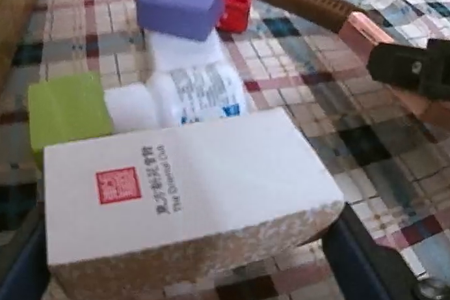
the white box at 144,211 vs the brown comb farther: The brown comb
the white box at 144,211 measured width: 4.3 cm
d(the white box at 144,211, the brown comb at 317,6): 21.4 cm
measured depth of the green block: 15.3 cm
